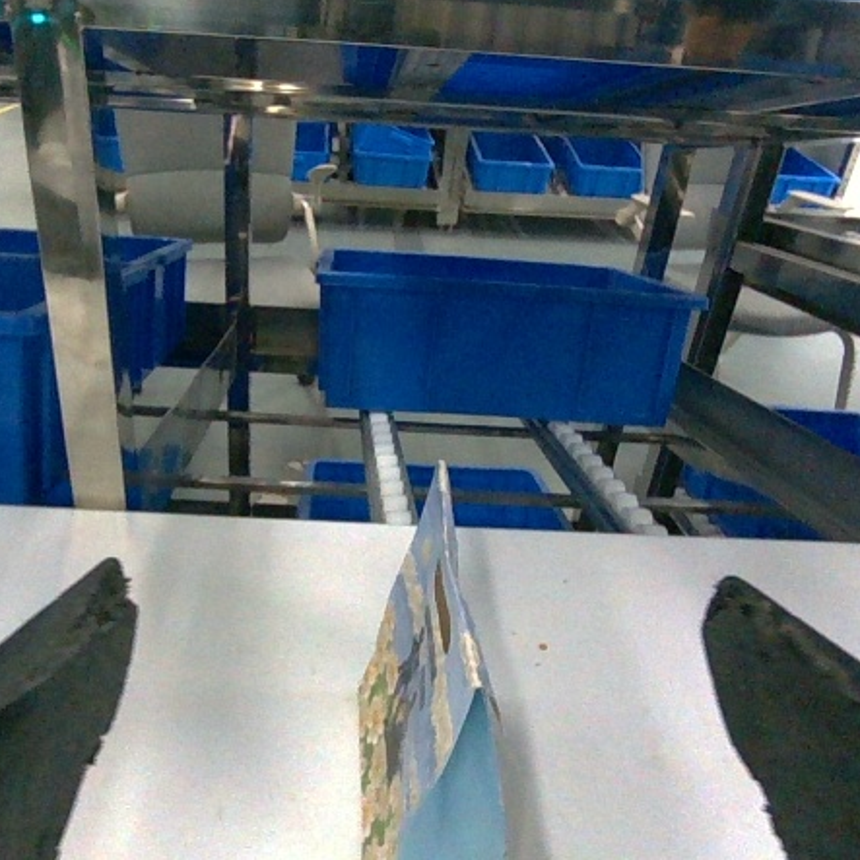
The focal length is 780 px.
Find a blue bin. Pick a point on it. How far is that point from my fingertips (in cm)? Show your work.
Where the fingertips would meet: at (418, 587), depth ~ 10.1 cm
Blue bin: at (431, 334), depth ~ 93.8 cm
Ahead = object depth - fingertip depth = 93.8 - 10.1 = 83.7 cm
Right of the fingertips ~ 9.1 cm
Down from the fingertips ~ -11.5 cm
Total distance = sqrt(ahead**2 + right**2 + down**2) = sqrt(83.7**2 + 9.1**2 + (-11.5)**2) = 85.0 cm
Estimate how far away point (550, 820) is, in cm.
36.2
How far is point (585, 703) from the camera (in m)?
0.426
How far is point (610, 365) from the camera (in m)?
0.957
